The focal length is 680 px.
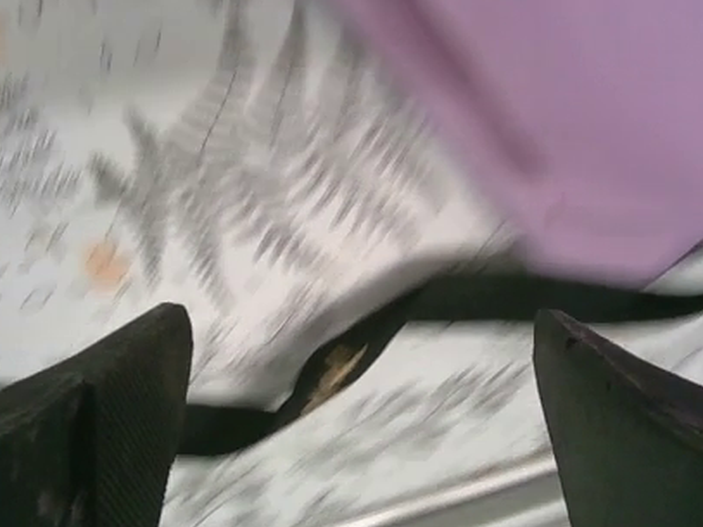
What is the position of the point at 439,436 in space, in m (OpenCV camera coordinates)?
(0.038, 0.074, 0.295)

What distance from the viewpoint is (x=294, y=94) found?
9.00 inches

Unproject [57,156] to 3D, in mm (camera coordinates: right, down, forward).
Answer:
(-93, -34, 213)

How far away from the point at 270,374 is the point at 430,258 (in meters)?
0.076

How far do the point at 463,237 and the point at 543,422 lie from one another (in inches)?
4.03

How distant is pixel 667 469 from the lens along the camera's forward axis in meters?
0.083

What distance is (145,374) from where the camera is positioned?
121 millimetres

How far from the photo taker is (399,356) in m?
0.275

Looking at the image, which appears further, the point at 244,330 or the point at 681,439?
the point at 244,330

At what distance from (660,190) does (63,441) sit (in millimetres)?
211

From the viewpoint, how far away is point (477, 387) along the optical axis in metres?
0.292

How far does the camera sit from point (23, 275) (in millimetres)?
222

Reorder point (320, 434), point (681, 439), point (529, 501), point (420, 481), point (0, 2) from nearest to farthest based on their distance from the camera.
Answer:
1. point (681, 439)
2. point (0, 2)
3. point (320, 434)
4. point (420, 481)
5. point (529, 501)

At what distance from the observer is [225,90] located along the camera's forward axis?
22.2 cm

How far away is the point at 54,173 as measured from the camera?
21.4 cm

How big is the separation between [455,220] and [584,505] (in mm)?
157

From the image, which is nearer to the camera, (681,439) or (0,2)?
(681,439)

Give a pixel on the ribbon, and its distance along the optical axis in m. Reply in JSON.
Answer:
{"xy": [500, 298], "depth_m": 0.280}
